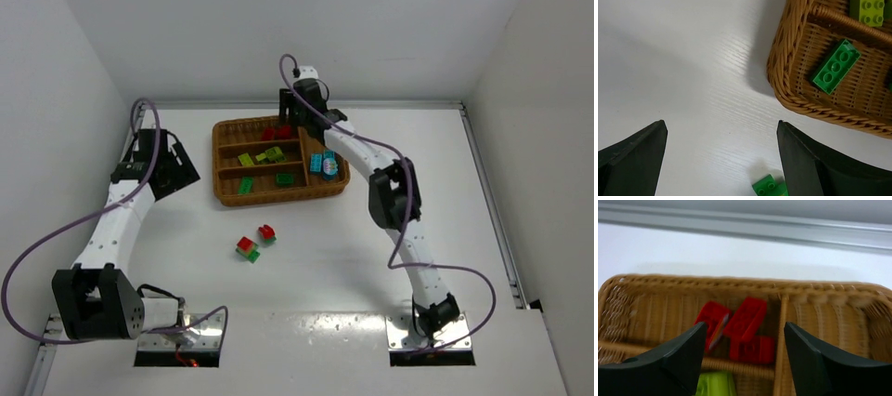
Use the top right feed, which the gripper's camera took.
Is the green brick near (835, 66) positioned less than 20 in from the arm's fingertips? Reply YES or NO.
YES
